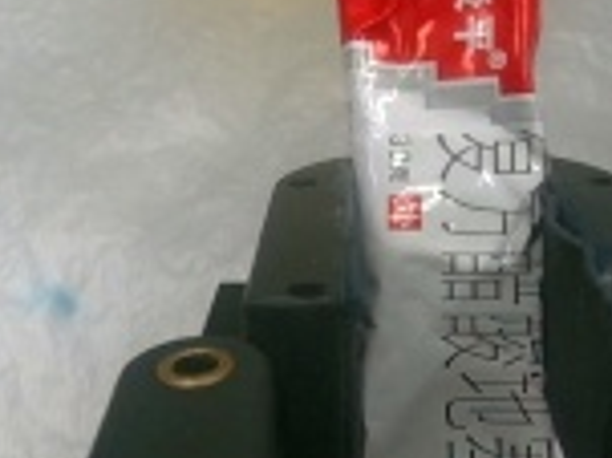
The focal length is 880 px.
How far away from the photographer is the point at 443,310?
0.319 ft

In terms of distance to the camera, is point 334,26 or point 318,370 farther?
point 334,26

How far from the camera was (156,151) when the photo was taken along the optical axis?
20.3 cm

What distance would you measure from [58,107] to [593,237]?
0.15 m

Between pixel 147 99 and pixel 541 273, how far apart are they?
13.6 cm

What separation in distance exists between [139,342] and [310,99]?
7.4cm

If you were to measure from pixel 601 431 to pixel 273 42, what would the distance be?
0.538 ft

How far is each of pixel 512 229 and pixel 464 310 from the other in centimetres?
1.1

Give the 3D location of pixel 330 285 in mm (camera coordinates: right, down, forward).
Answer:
(3, 5, 84)

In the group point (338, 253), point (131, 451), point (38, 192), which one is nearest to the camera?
point (131, 451)

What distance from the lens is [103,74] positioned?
0.22 metres

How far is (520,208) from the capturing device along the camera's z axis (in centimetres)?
10.0

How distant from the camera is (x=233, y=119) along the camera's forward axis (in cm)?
21.0

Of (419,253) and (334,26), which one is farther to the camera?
(334,26)

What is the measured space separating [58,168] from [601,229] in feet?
0.45

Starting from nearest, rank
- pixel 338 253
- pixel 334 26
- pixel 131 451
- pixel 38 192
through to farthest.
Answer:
pixel 131 451 → pixel 338 253 → pixel 38 192 → pixel 334 26

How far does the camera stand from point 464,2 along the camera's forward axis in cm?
10.4

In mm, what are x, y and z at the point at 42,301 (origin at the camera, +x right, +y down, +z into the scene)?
(-51, 15, 179)

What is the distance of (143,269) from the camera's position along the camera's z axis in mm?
184

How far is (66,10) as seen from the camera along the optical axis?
231mm

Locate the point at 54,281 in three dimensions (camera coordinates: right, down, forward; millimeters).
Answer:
(-50, 11, 182)

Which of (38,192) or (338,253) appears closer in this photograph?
(338,253)

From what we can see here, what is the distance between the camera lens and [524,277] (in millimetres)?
98
